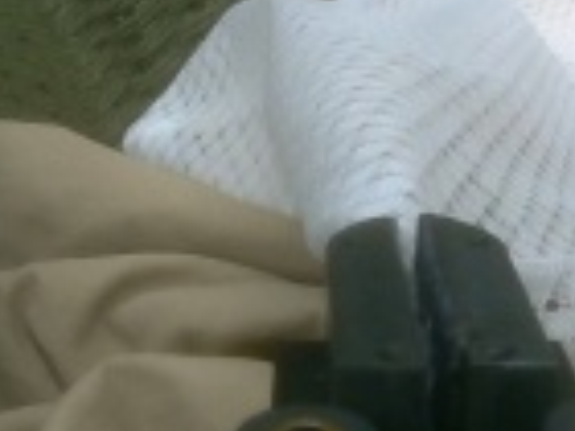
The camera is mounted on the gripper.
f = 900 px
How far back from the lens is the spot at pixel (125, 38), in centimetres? 31.4
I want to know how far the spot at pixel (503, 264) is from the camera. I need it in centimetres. 9.3
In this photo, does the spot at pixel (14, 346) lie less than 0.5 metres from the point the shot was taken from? yes
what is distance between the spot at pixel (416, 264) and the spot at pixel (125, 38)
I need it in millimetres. 235
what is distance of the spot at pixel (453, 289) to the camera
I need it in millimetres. 88
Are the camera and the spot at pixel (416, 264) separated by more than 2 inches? yes
